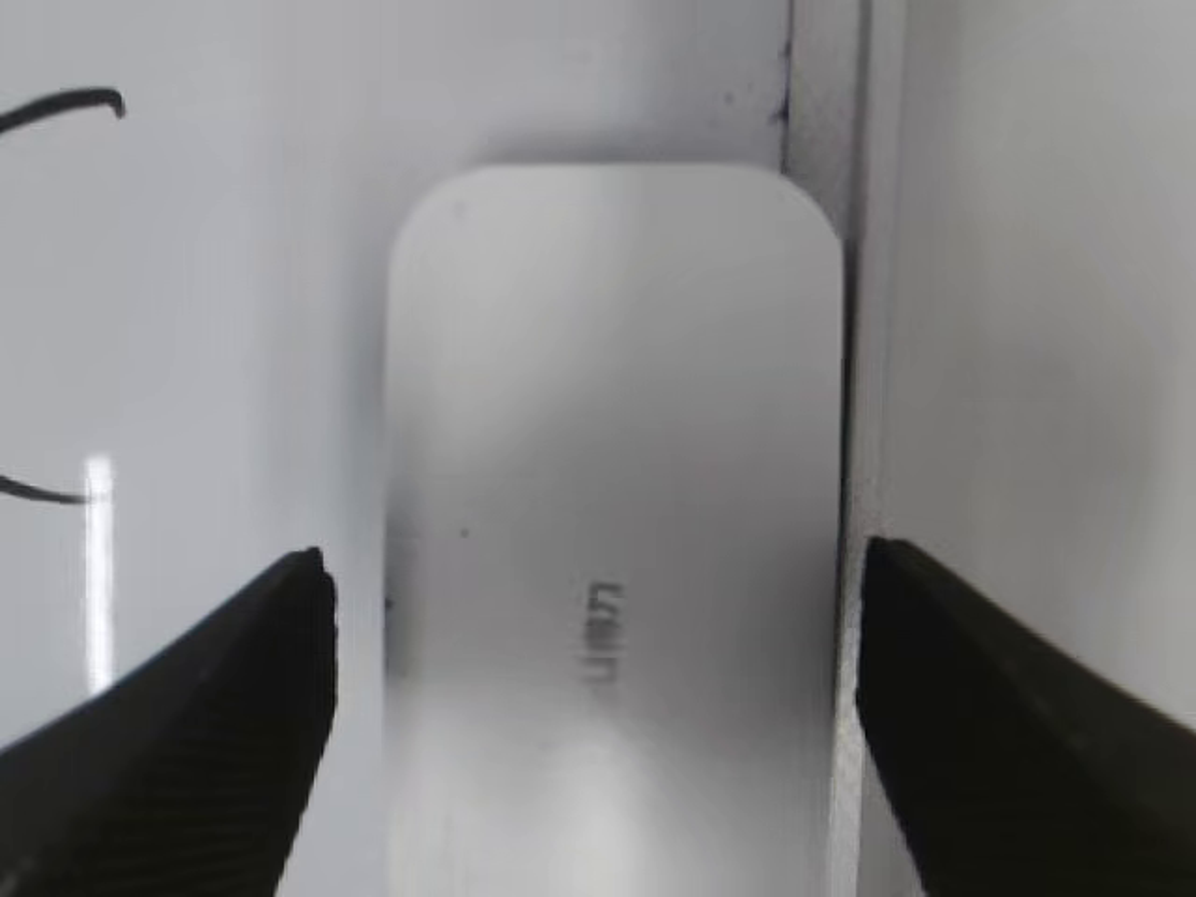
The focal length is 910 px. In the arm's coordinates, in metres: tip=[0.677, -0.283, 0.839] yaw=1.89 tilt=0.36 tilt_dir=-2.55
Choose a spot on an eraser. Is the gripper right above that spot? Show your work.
Eraser: at (608, 468)
Going straight down, the gripper lands at: (612, 543)
Offset right in the image ≈ 0.002 m
Offset up in the image ≈ 0.018 m
Image right, in the arm's axes = (cos(yaw), sin(yaw)) = (cos(1.89), sin(1.89)) = (-0.314, 0.949)
Image up, in the arm's axes = (-sin(yaw), cos(yaw)) = (-0.949, -0.314)
Move = offset right × image right + offset up × image up = 0.002 × (-0.314, 0.949) + 0.018 × (-0.949, -0.314) = (-0.018, -0.004) m
New position = tip + move = (0.677, -0.283) + (-0.018, -0.004) = (0.659, -0.287) m
Distance to move = √((-0.018)² + (-0.004)²) = 0.018 m
Lined up (within 0.02 m)? 0.018 < 0.02, so yes
